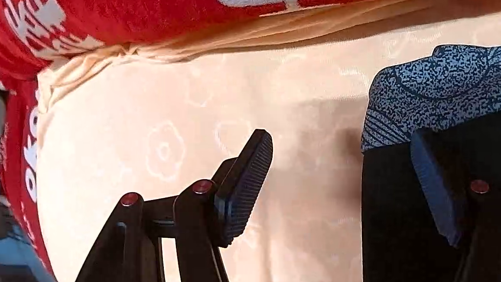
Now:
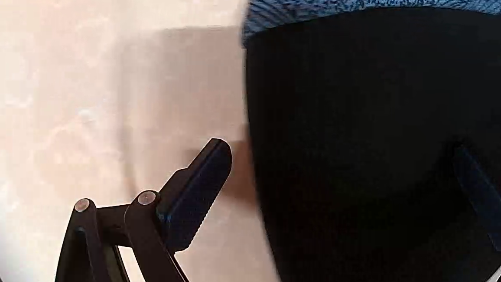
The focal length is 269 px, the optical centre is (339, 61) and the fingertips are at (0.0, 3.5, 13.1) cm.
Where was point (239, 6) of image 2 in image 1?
[365, 98]
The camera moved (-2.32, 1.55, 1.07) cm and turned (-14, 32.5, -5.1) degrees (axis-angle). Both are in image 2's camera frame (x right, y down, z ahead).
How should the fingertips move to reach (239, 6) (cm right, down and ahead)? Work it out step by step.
Same point in image 1: (365, 98)
Lens distortion: too large to triangulate
Estimated depth: about 15.0 cm
Right of the camera: about -6.0 cm
Down from the camera: about -3.2 cm
Offset = (right, down, depth) - fingertips = (-6.0, -3.2, 15.0) - (0.0, 3.5, 13.1) = (-6.0, -6.7, 1.9) cm
If I closed now, would that point be between the fingertips? no
